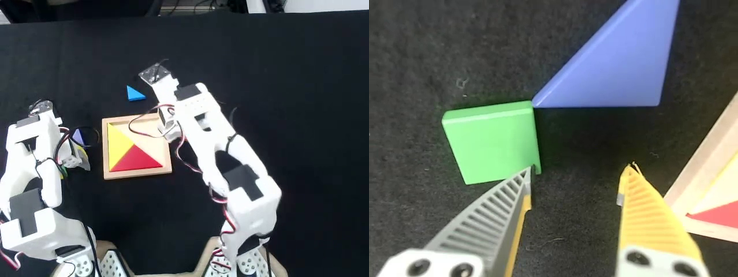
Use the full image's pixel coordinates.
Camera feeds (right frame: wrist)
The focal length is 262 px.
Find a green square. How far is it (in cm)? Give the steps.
Position in the image: (493, 138)
Edges: (451, 148), (536, 137)
Apparent size = sqrt((536 - 451)**2 + (148 - 137)**2) = 86 px
Actual size ~ 3.6 cm
Depth = focal length * actual size / apparent size = 262 * 3.6 / 86 = 11.0 cm
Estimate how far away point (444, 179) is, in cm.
13.1
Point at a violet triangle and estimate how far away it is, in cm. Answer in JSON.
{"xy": [618, 63], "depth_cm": 9.1}
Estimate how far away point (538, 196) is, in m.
0.135
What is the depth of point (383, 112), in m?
0.111
